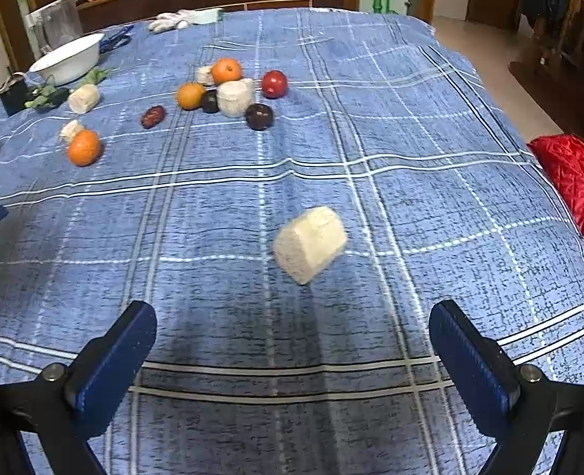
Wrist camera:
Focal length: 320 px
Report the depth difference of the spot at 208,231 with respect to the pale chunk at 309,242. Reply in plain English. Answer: Relative to the pale chunk at 309,242, the spot at 208,231 is further back by 3.9 cm.
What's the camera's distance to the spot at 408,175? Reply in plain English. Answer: Seen from the camera, the spot at 408,175 lies at a depth of 23.1 cm.
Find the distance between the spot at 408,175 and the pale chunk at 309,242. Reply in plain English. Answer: The spot at 408,175 and the pale chunk at 309,242 sit about 11.1 cm from each other.
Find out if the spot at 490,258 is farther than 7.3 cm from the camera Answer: Yes
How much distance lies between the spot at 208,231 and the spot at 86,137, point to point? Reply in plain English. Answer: In the real scene, the spot at 208,231 and the spot at 86,137 are separated by 17.1 cm, point to point.
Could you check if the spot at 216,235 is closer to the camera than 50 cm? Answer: Yes
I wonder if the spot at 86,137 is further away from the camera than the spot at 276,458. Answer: Yes
